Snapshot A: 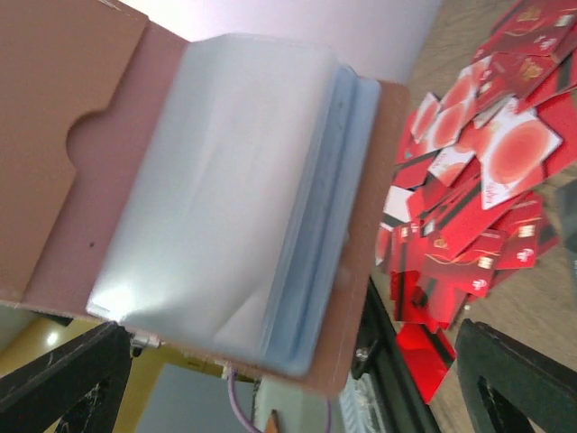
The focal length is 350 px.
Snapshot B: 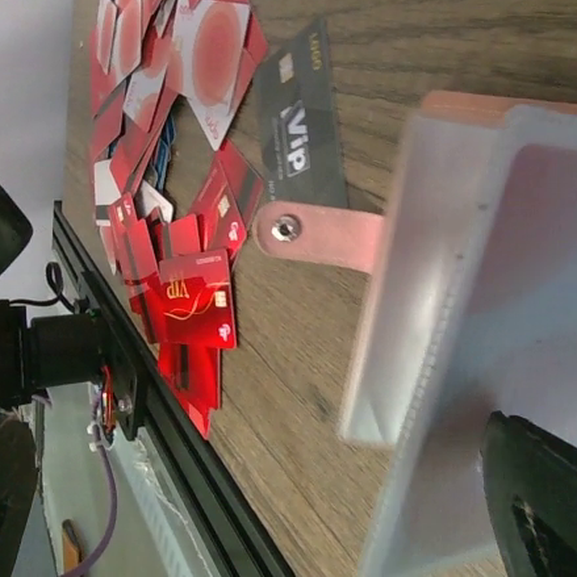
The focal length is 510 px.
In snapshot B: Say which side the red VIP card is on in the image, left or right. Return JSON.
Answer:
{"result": "left"}
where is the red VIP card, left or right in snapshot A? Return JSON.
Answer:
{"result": "right"}
